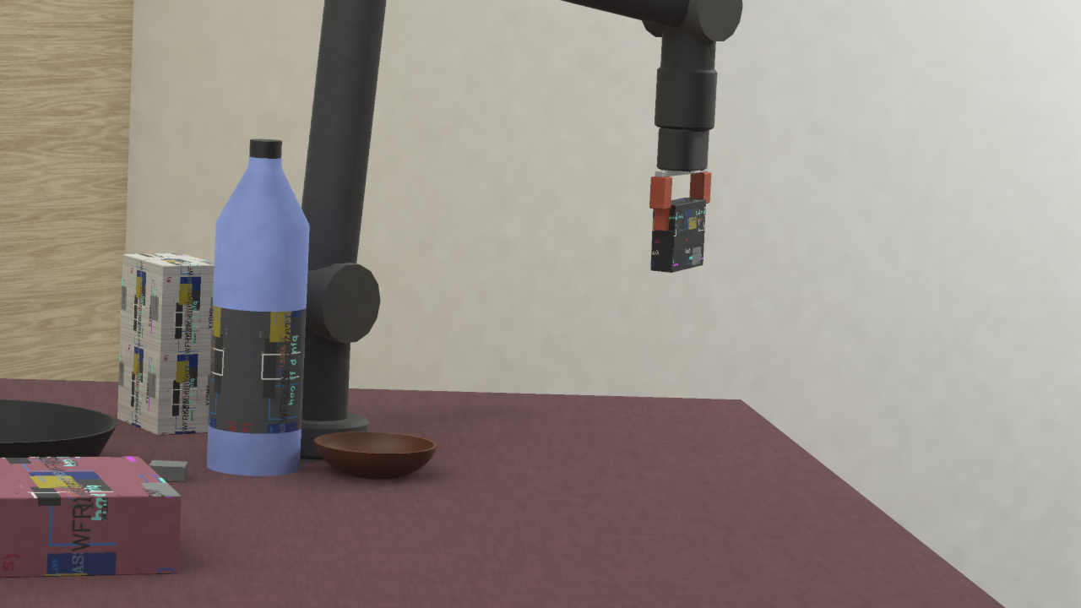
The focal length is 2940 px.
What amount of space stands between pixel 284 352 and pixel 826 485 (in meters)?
0.542

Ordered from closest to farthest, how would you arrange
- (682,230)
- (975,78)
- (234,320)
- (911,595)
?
1. (911,595)
2. (234,320)
3. (682,230)
4. (975,78)

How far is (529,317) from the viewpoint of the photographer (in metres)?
5.668

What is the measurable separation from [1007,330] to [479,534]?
2679mm

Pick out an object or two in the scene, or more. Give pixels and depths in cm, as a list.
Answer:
- box (680,237): 323.3 cm

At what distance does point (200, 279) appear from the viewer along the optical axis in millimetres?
2934

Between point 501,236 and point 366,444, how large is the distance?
2.879 m

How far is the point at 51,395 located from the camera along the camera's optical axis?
10.313ft

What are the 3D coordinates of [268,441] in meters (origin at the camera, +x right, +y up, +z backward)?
(-0.254, -0.128, -2.742)

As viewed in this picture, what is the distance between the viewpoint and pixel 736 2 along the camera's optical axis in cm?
322.2

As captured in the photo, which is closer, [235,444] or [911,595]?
[911,595]

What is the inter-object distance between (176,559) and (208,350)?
657mm

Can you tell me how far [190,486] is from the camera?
2674mm

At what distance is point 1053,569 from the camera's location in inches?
198.47

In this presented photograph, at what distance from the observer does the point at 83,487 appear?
231.7 cm

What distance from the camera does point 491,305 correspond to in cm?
572.0

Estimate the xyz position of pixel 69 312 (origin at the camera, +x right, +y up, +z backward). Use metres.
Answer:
(-0.991, -0.017, -6.179)

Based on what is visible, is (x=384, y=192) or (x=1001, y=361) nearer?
(x=1001, y=361)
